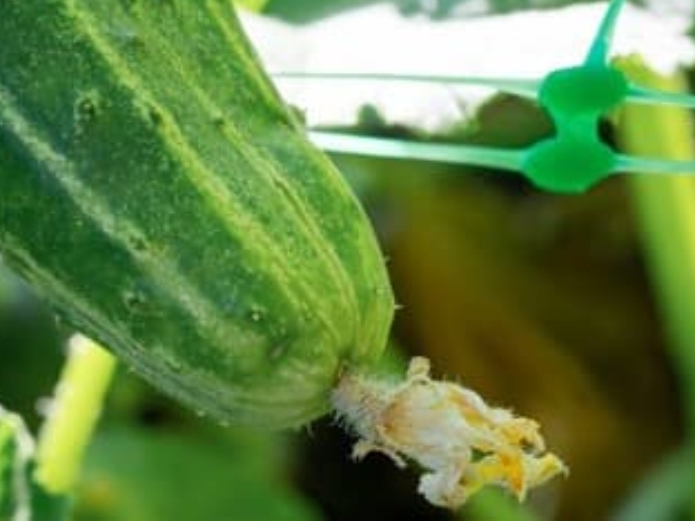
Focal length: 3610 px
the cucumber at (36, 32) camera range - 14 in
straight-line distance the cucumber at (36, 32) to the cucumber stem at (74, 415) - 4 in
